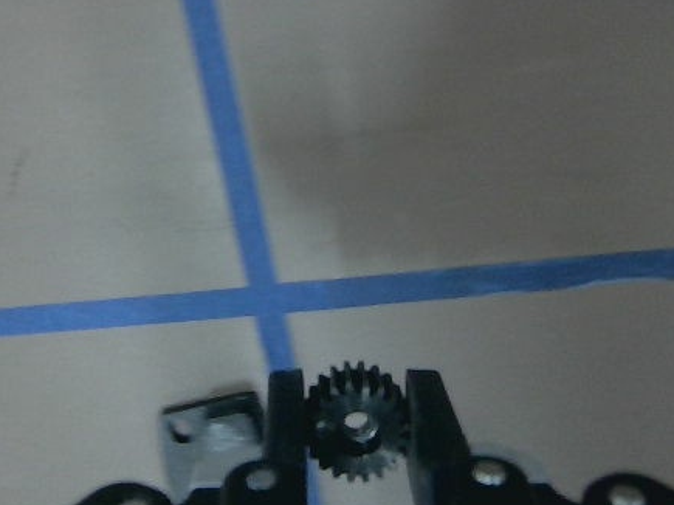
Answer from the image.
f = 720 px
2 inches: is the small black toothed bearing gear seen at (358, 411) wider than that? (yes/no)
No.

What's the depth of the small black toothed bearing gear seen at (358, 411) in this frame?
5.6 inches.

